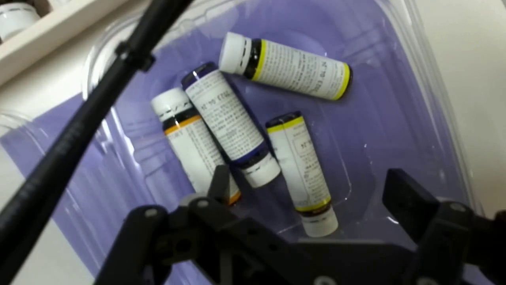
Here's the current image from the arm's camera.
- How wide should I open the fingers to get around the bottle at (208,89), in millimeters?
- roughly 24 mm
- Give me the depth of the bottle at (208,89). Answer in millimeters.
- Looks like 166 mm.
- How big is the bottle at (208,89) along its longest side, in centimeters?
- I make the bottle at (208,89) about 8.0 cm.
